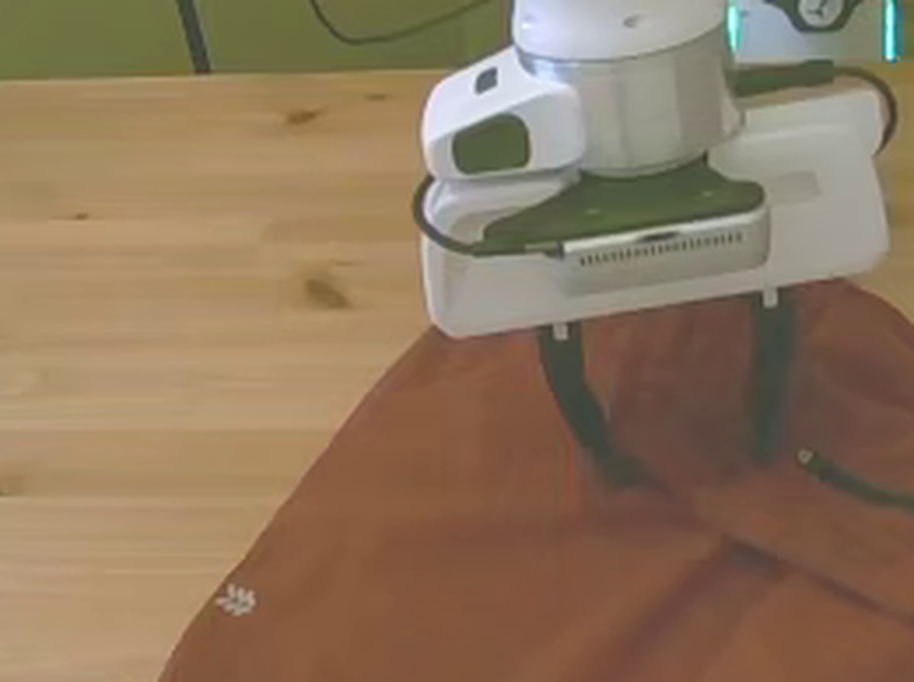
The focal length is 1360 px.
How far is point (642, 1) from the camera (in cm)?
51.0
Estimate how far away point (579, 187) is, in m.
0.565
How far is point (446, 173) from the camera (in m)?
0.544
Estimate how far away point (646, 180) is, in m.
0.550
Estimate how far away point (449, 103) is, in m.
0.564
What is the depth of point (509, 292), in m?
0.584
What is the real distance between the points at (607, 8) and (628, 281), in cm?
13.3
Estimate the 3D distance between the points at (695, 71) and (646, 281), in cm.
10.6
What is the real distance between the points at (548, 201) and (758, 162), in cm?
8.9
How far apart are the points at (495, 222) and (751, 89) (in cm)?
12.1
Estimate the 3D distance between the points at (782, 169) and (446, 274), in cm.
14.9
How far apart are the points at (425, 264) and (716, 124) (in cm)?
13.6
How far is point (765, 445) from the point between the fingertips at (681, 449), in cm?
4.1
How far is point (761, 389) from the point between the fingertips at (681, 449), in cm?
5.4
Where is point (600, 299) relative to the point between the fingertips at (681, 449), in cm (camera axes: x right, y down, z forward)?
-3.8, -7.7, -5.8
